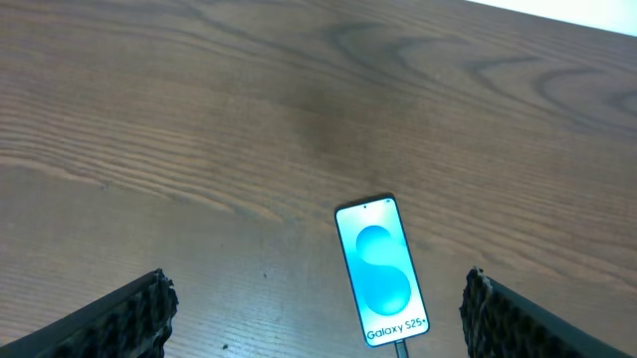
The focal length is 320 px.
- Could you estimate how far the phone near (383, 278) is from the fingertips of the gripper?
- Something like 11 inches.
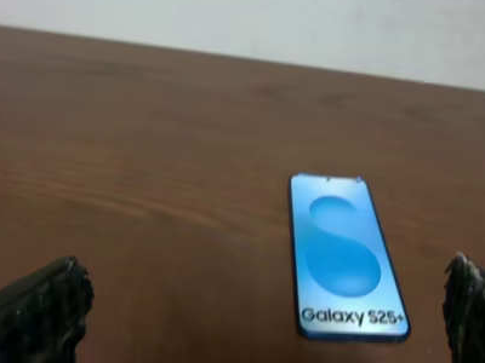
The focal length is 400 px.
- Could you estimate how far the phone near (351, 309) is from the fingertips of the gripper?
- Something like 7 inches.
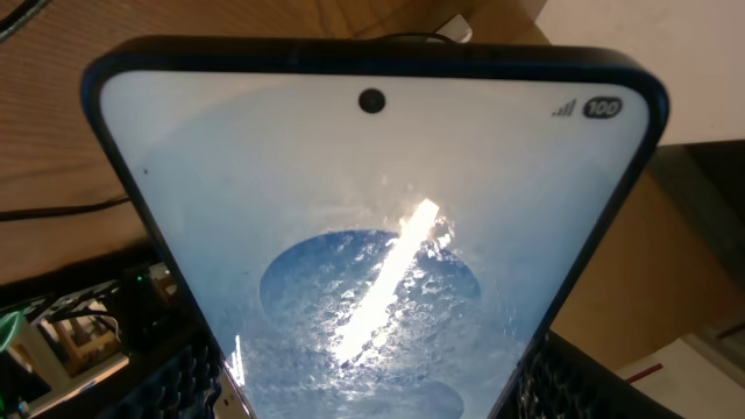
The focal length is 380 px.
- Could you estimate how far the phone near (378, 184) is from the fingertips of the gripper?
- Something like 2 inches.
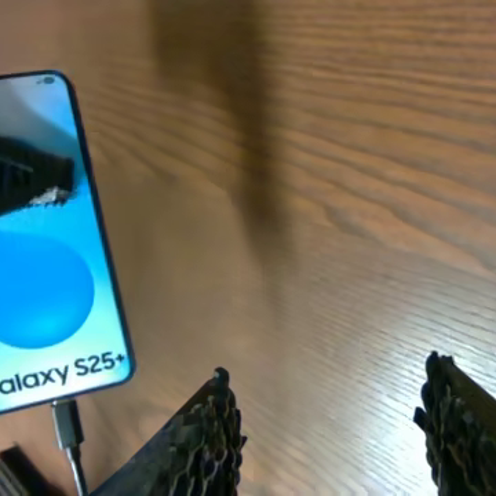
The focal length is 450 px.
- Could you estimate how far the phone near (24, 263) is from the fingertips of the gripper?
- Something like 7 inches.
